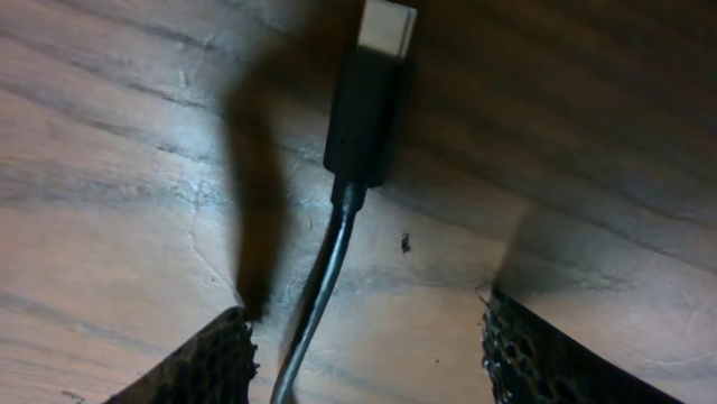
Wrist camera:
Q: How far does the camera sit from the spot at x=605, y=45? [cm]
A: About 6.1 centimetres
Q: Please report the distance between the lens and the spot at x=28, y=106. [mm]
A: About 69 millimetres
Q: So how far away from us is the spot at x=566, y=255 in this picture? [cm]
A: About 8.8 centimetres
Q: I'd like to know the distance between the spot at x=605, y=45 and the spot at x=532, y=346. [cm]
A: About 5.8 centimetres
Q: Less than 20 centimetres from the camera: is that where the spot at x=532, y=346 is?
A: Yep
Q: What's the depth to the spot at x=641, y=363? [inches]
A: About 4.4 inches
